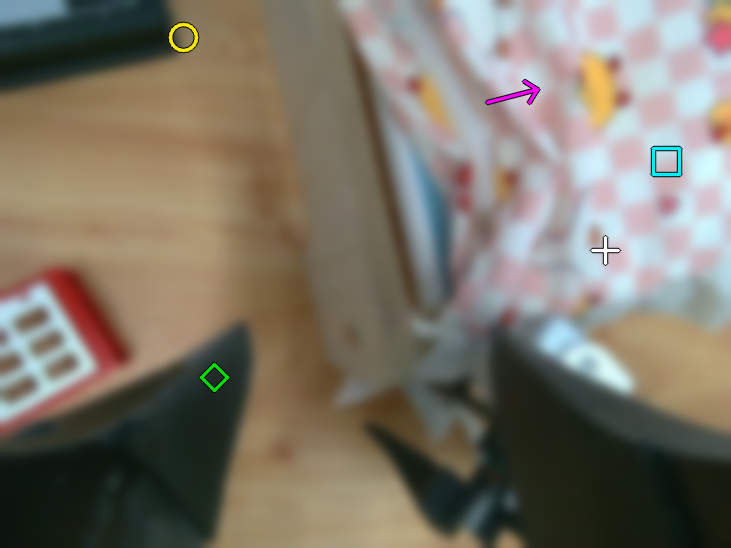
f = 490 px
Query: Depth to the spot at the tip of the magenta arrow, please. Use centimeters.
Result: about 22.8 centimetres
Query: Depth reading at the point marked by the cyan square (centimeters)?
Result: about 23.2 centimetres
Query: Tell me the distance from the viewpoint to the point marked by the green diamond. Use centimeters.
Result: about 11.2 centimetres
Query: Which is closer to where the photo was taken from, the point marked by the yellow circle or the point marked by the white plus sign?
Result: the point marked by the white plus sign
